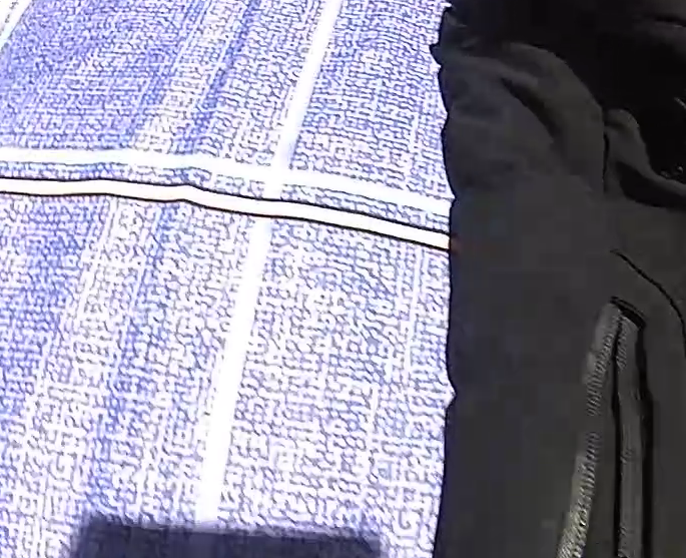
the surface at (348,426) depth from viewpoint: 0.177 metres
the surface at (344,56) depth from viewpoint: 0.236 metres
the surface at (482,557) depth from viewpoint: 0.149 metres
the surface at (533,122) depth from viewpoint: 0.217 metres
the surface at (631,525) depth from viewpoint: 0.147 metres
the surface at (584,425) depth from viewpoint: 0.162 metres
